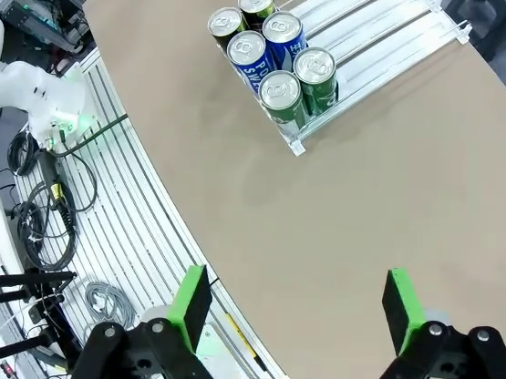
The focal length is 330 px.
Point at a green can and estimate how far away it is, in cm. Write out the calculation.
Location: (314, 66)
Edges: (300, 85), (336, 73)
Apparent span = √((336 - 300)² + (85 - 73)²) = 38 px
True span ≈ 4.7 cm
Distance from the camera = focal length · true span / apparent span = 330 · 4.7 / 38 = 40.8 cm
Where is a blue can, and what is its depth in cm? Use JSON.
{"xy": [283, 29], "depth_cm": 39.3}
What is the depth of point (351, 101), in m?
0.507
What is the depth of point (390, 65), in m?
0.503
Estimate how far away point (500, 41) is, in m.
1.160
